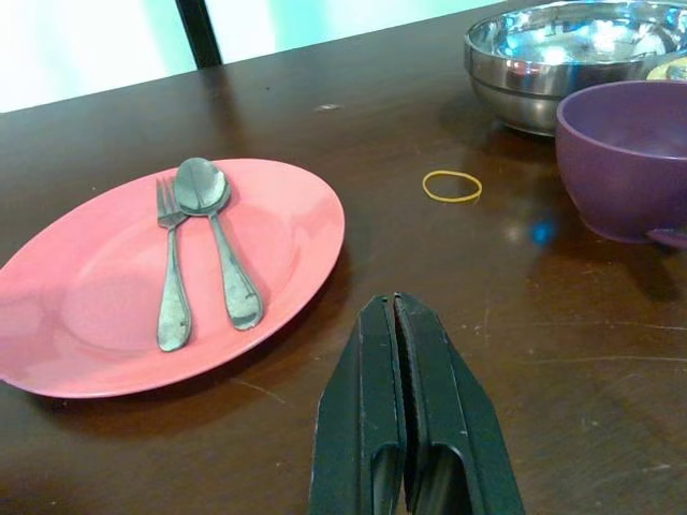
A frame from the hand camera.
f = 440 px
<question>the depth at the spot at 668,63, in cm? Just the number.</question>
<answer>29.1</answer>
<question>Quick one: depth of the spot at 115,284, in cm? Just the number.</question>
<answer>27.0</answer>
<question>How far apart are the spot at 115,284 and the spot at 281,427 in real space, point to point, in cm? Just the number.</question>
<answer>15.4</answer>
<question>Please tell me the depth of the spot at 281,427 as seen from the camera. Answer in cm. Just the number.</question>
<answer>19.0</answer>
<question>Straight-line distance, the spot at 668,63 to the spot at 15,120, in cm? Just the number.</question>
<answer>72.3</answer>
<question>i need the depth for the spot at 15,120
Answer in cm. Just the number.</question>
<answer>56.9</answer>
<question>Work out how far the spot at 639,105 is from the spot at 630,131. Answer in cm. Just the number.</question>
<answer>1.6</answer>
